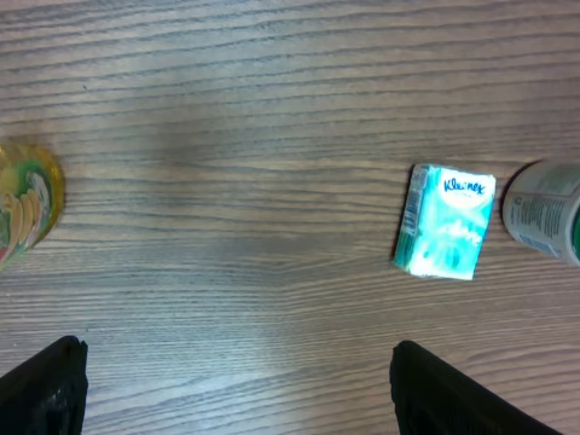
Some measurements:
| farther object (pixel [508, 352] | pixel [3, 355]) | pixel [508, 352] |
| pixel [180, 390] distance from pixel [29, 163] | 19cm |
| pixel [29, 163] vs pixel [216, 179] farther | pixel [216, 179] |
